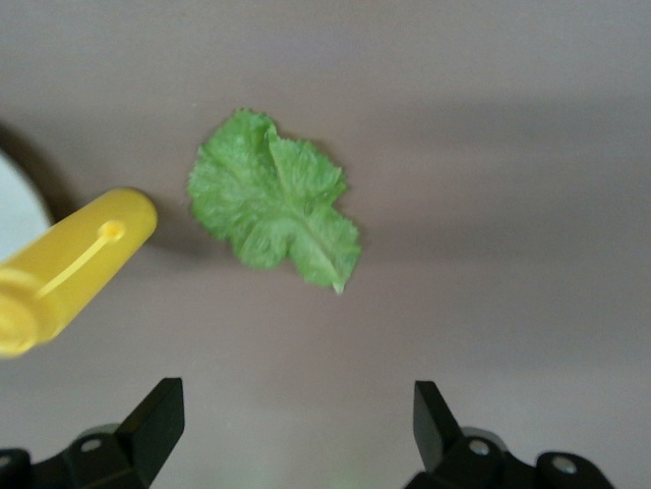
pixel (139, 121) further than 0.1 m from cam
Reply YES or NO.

YES.

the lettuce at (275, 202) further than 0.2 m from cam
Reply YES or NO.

YES.

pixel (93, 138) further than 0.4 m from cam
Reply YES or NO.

NO.

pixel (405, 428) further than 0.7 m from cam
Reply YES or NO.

NO.

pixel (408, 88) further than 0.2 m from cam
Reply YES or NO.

YES.

